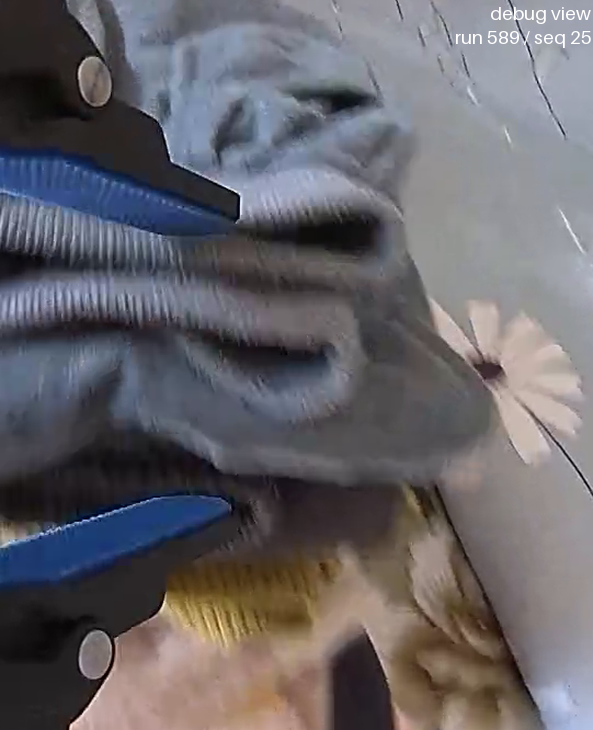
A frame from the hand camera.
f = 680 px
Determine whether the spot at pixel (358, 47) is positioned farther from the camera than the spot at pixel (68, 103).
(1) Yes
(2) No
(1) Yes
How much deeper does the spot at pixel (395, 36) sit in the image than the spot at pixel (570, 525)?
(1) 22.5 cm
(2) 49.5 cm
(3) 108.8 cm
(2) 49.5 cm
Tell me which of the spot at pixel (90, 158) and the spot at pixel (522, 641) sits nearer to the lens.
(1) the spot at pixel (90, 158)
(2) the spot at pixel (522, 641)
(1) the spot at pixel (90, 158)
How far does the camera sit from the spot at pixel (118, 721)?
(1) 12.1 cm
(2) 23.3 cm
(2) 23.3 cm
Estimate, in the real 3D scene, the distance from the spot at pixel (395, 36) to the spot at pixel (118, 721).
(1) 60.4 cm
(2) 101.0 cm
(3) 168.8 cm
(2) 101.0 cm
